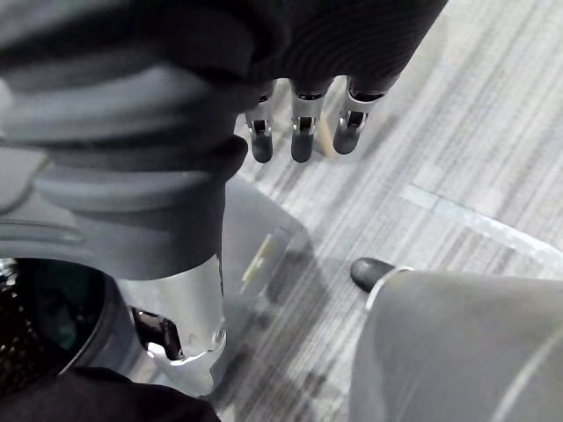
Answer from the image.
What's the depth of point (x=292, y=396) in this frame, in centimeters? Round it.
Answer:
57
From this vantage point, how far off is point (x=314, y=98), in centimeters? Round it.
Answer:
16
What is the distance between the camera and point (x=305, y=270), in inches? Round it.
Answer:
23
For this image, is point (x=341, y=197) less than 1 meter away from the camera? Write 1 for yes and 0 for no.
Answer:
1
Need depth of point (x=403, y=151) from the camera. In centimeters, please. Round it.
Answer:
59
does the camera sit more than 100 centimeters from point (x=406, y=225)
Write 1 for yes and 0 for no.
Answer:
0
